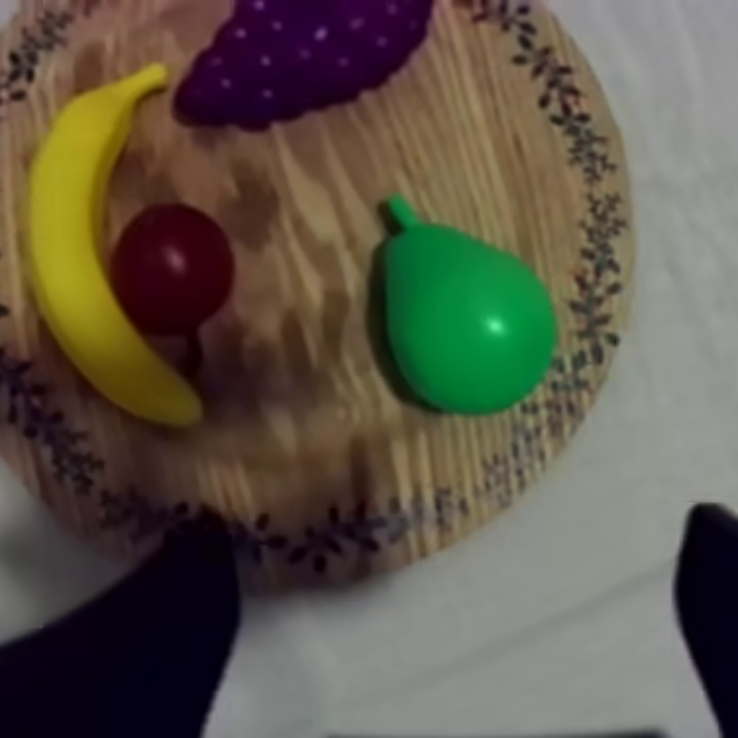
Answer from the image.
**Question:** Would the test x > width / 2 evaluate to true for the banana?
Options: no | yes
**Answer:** no

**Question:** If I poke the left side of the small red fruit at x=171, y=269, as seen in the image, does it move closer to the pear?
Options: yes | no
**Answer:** yes

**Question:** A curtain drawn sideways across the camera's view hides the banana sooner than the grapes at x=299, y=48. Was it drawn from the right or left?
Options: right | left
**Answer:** left

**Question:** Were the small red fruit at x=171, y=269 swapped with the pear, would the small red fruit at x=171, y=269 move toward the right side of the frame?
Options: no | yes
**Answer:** yes

